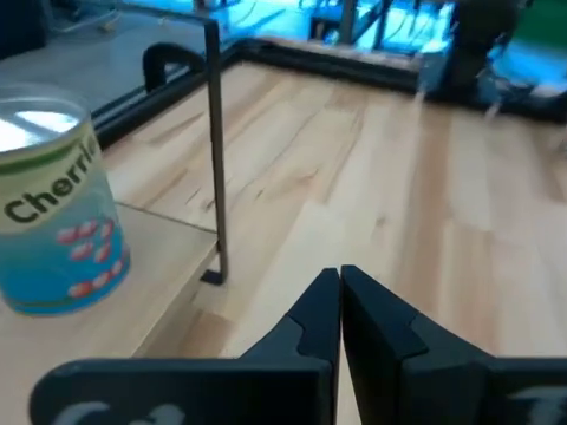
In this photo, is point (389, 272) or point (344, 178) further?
point (344, 178)

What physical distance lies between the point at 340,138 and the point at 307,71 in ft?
0.706

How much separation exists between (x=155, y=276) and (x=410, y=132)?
0.384m

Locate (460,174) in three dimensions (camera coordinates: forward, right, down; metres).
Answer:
(0.423, 0.200, -0.044)

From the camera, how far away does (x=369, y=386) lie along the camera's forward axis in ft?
0.249

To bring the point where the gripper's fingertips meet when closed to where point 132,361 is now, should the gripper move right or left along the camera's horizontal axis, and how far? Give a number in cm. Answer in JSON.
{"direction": "left", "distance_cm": 3.0}

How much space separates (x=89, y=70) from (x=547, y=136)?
285.5cm

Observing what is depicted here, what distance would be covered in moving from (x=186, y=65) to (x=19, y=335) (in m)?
0.462

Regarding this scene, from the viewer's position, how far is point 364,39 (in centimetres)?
267.4

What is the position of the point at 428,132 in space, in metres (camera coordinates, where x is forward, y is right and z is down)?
(0.496, 0.191, -0.105)

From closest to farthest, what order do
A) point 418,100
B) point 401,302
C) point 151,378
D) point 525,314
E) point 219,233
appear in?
point 151,378, point 401,302, point 219,233, point 525,314, point 418,100

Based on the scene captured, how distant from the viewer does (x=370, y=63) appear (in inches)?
25.62

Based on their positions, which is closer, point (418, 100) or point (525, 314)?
point (525, 314)

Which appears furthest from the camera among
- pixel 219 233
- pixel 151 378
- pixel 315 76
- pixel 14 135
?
pixel 315 76

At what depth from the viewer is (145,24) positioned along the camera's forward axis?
3533mm

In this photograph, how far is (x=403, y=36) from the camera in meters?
3.032

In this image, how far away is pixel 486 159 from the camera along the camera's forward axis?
17.81 inches

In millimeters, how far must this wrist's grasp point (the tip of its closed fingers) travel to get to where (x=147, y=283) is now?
154

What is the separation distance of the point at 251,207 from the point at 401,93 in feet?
1.202

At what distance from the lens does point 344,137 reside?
474mm

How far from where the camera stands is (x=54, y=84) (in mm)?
2454

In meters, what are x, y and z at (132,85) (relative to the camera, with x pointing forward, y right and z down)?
(2.493, -0.960, -0.812)

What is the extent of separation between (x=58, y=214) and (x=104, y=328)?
0.066 metres

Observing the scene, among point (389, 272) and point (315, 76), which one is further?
point (315, 76)

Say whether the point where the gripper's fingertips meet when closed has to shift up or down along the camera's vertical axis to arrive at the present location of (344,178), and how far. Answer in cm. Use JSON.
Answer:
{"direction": "up", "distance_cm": 5.6}

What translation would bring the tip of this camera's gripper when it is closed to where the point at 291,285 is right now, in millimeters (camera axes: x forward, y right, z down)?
(180, -10, 35)

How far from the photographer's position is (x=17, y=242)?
0.176 m
